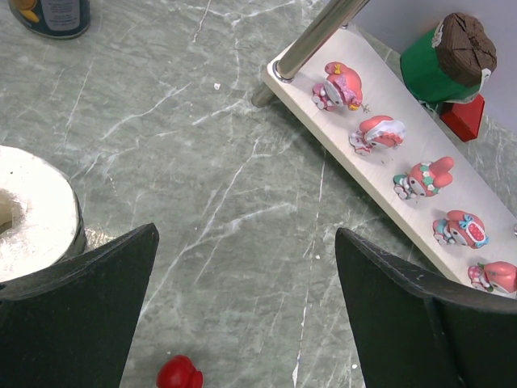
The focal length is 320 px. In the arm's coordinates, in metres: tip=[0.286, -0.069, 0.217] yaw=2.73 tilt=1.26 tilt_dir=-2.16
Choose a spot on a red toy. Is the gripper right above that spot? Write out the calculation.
Red toy: pixel (178, 372)
Where the gripper would land: (157, 271)
Gap right in the image ≈ 0.018 m
Gap up in the image ≈ -0.086 m
Image right, in the arm's axes = (cos(yaw), sin(yaw)) = (cos(2.73), sin(2.73)) = (-0.916, 0.400)
Image up, in the arm's axes = (-sin(yaw), cos(yaw)) = (-0.400, -0.916)
Move = gap right · image right + gap up · image up = 0.018 · (-0.916, 0.400) + (-0.086) · (-0.400, -0.916) = (0.018, 0.086) m
Target = tip + move = (0.286, -0.069) + (0.018, 0.086) = (0.304, 0.017) m
Length of the move = √(0.018² + 0.086²) = 0.088 m
Lined up (within 0.02 m)? 0.088 ≥ 0.02, so no
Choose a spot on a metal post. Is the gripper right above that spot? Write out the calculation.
Metal post: pixel (338, 12)
Where the gripper would land: (157, 271)
Gap right in the image ≈ 0.101 m
Gap up in the image ≈ 0.222 m
Image right, in the arm's axes = (cos(yaw), sin(yaw)) = (cos(2.73), sin(2.73)) = (-0.916, 0.400)
Image up, in the arm's axes = (-sin(yaw), cos(yaw)) = (-0.400, -0.916)
Move = gap right · image right + gap up · image up = 0.101 · (-0.916, 0.400) + 0.222 · (-0.400, -0.916) = (-0.181, -0.163) m
Target = tip + move = (0.286, -0.069) + (-0.181, -0.163) = (0.105, -0.232) m
Length of the move = √((-0.181)² + (-0.163)²) = 0.244 m
Lined up (within 0.02 m)? 0.244 ≥ 0.02, so no
